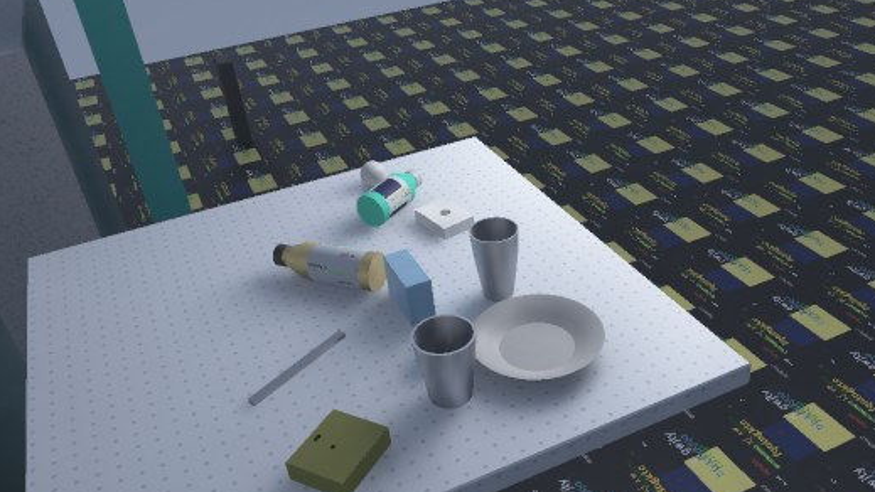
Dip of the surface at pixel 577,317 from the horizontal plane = 31 deg
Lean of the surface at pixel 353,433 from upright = 90 deg
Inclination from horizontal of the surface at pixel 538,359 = 0 deg
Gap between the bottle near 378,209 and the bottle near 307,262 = 10.8 centimeters
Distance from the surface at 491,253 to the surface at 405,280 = 10.7 centimeters
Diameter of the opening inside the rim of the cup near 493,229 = 5.6 centimeters
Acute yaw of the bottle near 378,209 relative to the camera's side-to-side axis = 57 deg
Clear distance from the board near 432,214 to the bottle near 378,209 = 2.4 centimeters
